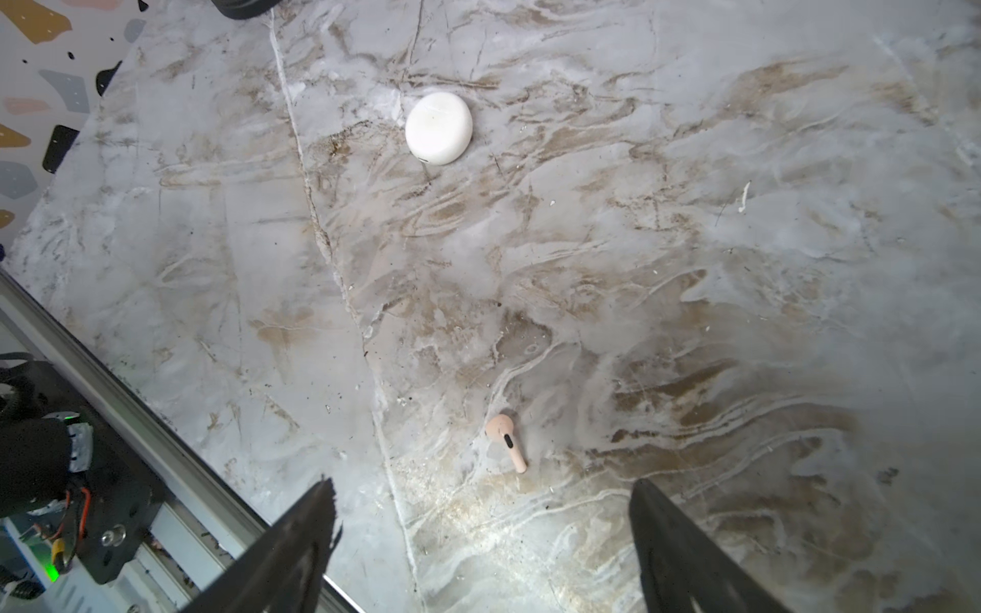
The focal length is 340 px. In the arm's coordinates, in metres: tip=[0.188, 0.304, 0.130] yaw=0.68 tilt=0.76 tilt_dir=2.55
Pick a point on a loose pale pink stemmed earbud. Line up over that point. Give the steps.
Loose pale pink stemmed earbud: at (507, 441)
Where the gripper would land: (533, 445)
Error right in the picture ≈ -0.014 m
Error up in the picture ≈ 0.001 m
Picture right, in the arm's axes = (cos(yaw), sin(yaw)) = (cos(0.68), sin(0.68)) = (0.778, 0.629)
Picture up, in the arm's axes = (-sin(yaw), cos(yaw)) = (-0.629, 0.778)
Move = error right × picture right + error up × picture up = -0.014 × (0.778, 0.629) + 0.001 × (-0.629, 0.778) = (-0.012, -0.008) m
Goal = tip + move = (0.188, 0.304) + (-0.012, -0.008) = (0.176, 0.296) m
Distance to move = √((-0.012)² + (-0.008)²) = 0.014 m
Lined up before the move (within 0.02 m)? 0.014 < 0.02, so yes
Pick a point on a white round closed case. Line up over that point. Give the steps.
White round closed case: at (438, 126)
Where the gripper would land: (533, 445)
Error right in the picture ≈ -0.053 m
Error up in the picture ≈ 0.197 m
Picture right, in the arm's axes = (cos(yaw), sin(yaw)) = (cos(0.68), sin(0.68)) = (0.778, 0.629)
Picture up, in the arm's axes = (-sin(yaw), cos(yaw)) = (-0.629, 0.778)
Move = error right × picture right + error up × picture up = -0.053 × (0.778, 0.629) + 0.197 × (-0.629, 0.778) = (-0.165, 0.120) m
Goal = tip + move = (0.188, 0.304) + (-0.165, 0.120) = (0.023, 0.424) m
Distance to move = √((-0.165)² + 0.120²) = 0.204 m
Lined up before the move (within 0.02 m)? 0.204 ≥ 0.02, so no
